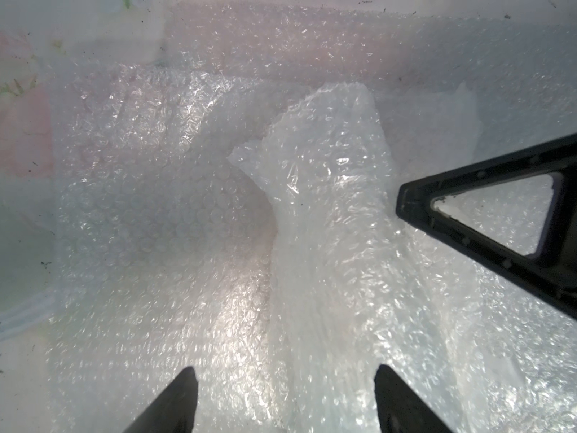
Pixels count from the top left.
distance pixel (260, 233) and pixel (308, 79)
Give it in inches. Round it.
5 in.
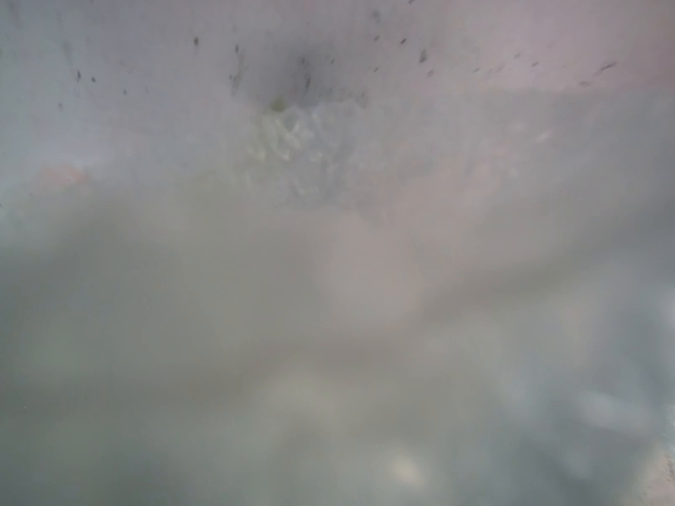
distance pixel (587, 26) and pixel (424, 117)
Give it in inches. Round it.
3 in.
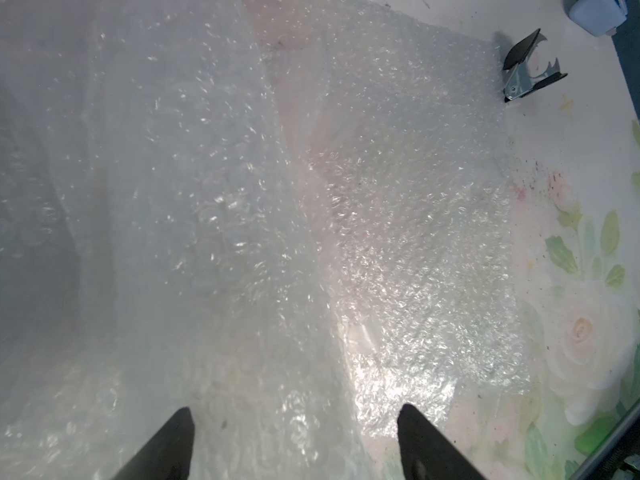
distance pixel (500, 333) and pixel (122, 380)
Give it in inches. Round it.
12 in.
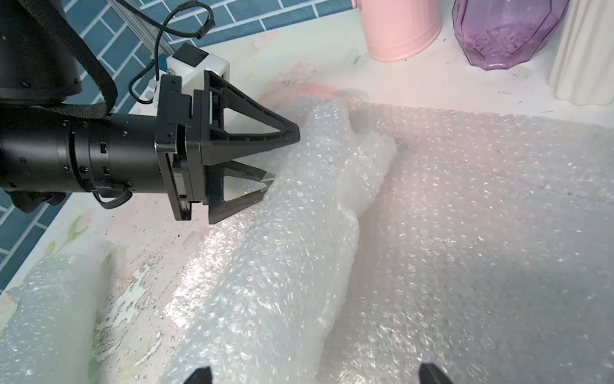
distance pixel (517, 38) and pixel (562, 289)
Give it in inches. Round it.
8 in.
